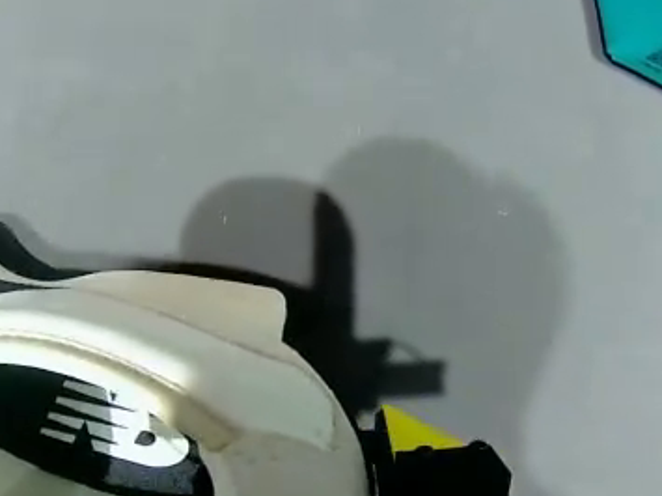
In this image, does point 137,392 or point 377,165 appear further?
point 377,165

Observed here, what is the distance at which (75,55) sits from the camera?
157 mm

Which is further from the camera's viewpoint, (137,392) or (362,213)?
(362,213)

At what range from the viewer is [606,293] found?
164 millimetres

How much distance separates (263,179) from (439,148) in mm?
75

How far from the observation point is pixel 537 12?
0.166 meters

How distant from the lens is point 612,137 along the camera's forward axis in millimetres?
166

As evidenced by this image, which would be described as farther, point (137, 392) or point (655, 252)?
point (655, 252)

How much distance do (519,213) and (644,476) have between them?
202 millimetres

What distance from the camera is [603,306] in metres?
0.164

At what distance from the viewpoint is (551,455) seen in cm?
16.2

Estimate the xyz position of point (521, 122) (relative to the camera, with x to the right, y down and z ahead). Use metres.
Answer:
(0.088, -0.060, 0.164)

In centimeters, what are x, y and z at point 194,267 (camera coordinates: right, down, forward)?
(-5.7, 0.8, 15.8)

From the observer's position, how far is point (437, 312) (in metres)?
0.161

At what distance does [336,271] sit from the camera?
0.160m

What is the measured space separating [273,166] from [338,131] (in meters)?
0.031

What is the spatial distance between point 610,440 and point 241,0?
0.304 meters

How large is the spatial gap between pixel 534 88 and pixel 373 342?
143 millimetres

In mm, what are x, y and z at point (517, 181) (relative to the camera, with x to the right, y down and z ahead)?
(83, -31, 163)

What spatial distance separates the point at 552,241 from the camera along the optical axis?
0.163 meters

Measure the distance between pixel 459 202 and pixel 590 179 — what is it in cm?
7.5
